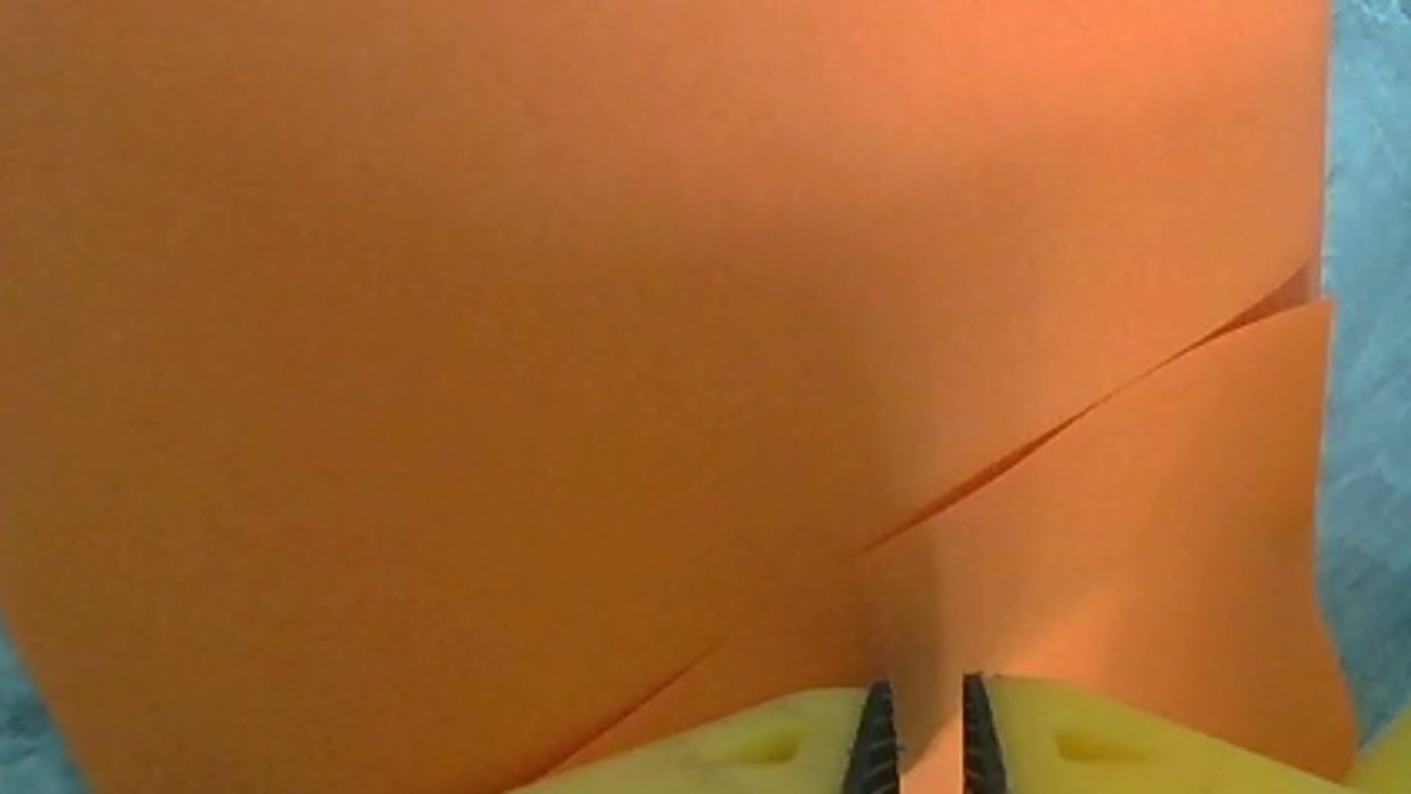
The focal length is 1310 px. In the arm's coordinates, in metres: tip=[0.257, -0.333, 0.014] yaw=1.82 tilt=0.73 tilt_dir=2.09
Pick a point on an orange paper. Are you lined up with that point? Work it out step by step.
Orange paper: at (566, 21)
Spot straight below the gripper: (893, 728)
Error right in the image: about -0.023 m
Error up in the image: about 0.052 m
Image right, in the arm's axes = (cos(yaw), sin(yaw)) = (cos(1.82), sin(1.82)) = (-0.247, 0.969)
Image up, in the arm's axes = (-sin(yaw), cos(yaw)) = (-0.969, -0.247)
Move = error right * image right + error up * image up = -0.023 * (-0.247, 0.969) + 0.052 * (-0.969, -0.247) = (-0.045, -0.035) m
New position = tip + move = (0.257, -0.333) + (-0.045, -0.035) = (0.212, -0.368) m
Length of the move = sqrt((-0.045)^2 + (-0.035)^2) = 0.057 m
Lined up (within 0.02 m)? 0.057 >= 0.02, so no
